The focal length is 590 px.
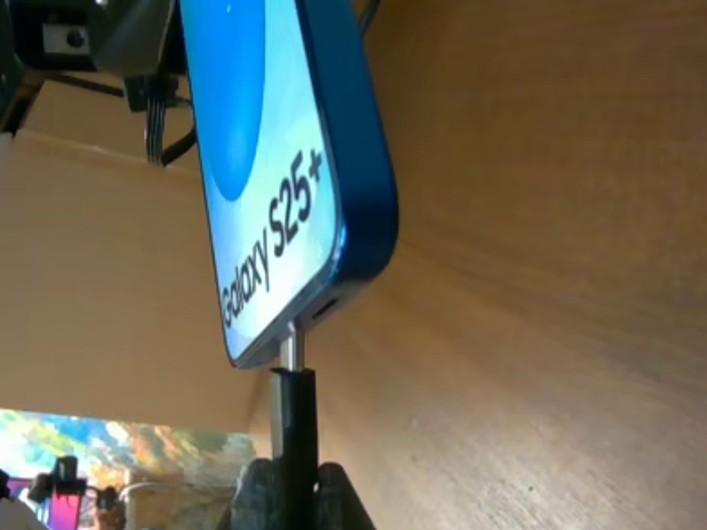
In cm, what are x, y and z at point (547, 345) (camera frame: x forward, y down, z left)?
(37.1, 5.0, -11.9)

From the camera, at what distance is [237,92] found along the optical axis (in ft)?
0.333

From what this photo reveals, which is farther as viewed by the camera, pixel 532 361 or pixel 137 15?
pixel 532 361

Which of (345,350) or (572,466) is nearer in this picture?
(572,466)

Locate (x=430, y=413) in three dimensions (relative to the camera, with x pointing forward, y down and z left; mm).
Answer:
(471, 119, -60)

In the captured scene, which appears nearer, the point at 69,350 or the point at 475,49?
the point at 475,49

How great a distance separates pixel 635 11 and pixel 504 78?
119 millimetres

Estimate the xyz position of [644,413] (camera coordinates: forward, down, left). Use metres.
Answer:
(0.302, 0.075, -0.145)

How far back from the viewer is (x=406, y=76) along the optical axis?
0.629 metres

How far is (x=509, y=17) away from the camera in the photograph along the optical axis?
47.4 centimetres

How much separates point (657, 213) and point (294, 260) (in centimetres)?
29.2

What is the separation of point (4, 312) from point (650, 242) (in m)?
0.789

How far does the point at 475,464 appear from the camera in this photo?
0.412 meters

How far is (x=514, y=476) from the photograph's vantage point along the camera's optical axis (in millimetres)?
376

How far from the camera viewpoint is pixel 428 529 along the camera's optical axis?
446mm

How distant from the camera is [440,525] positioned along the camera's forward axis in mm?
433

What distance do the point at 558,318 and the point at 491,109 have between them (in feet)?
0.620

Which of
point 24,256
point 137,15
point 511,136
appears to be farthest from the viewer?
point 24,256

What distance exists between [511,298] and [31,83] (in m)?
0.315

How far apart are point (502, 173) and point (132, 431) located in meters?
2.562

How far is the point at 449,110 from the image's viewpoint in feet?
1.744

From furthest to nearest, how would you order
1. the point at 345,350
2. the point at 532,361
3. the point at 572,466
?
the point at 345,350
the point at 532,361
the point at 572,466

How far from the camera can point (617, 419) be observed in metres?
0.316
